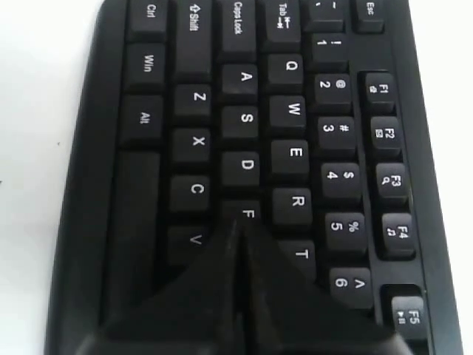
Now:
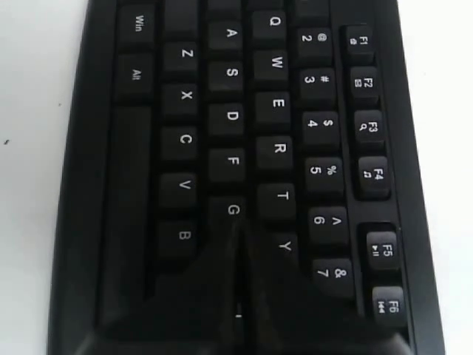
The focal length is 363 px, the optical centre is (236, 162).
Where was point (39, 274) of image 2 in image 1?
[30, 335]
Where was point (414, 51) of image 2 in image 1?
[430, 97]
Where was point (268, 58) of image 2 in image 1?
[285, 104]
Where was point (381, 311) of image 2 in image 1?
out of view
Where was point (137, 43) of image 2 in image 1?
[145, 84]
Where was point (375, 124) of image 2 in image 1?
[398, 178]
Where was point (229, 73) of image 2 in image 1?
[244, 119]
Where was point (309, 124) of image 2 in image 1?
[328, 176]
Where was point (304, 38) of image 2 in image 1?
[322, 84]
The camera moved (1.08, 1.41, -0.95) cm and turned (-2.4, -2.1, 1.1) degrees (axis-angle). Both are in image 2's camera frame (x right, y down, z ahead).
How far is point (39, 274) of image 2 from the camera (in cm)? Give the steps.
Same point in image 1: (30, 335)
Lens distortion: small
Without the rotation = (30, 335) rotated by (2.4, 2.1, -1.1) degrees = (54, 317)
Parallax in y = 317 - 274 = 43 px
Pixels from centre = 317 - 162 = 155 px
Depth = (focal length * move down - pixels from centre * move ahead) / parallax = (363 * 1.41 - 155 * (-0.95)) / 43 = (511.83 - (-147.25)) / 43 = 659.08 / 43 = 15.3 cm
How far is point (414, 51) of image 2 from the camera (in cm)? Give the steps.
Same point in image 1: (430, 97)
Lens distortion: small
Without the rotation = (430, 97) rotated by (2.4, 2.1, -1.1) degrees = (448, 76)
Parallax in x = 448 - 414 = 34 px
Pixels from centre = 448 - 236 = 212 px
Depth = (focal length * move right - pixels from centre * move ahead) / parallax = (363 * 1.08 - 212 * (-0.95)) / 34 = (392.04 - (-201.4)) / 34 = 593.44 / 34 = 17.5 cm
